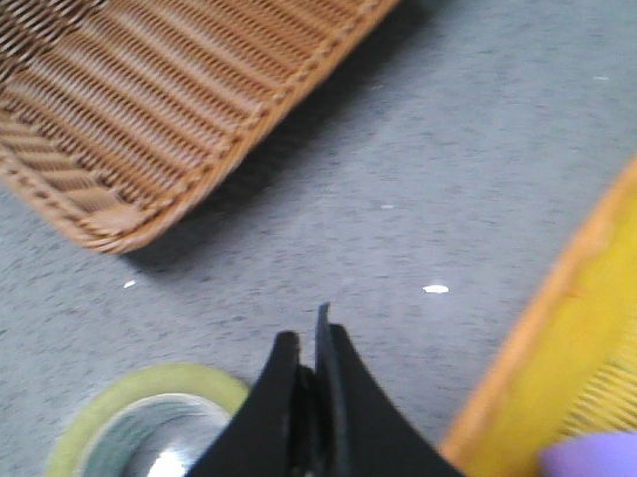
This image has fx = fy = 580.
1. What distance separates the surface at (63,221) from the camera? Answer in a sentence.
The surface at (63,221) sits about 29.7 cm away.
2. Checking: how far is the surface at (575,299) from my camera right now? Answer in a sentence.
The camera is 27.2 cm from the surface at (575,299).
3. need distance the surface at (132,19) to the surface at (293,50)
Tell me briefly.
About 12.9 cm, straight-line.
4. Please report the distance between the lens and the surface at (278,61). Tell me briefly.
About 40.3 cm from the camera.
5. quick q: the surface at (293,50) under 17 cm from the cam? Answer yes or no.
no
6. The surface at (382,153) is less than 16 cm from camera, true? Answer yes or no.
no
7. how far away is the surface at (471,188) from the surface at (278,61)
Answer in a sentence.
My estimate is 16.0 cm.
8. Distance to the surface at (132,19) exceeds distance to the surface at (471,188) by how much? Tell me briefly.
Around 6.3 cm deeper.
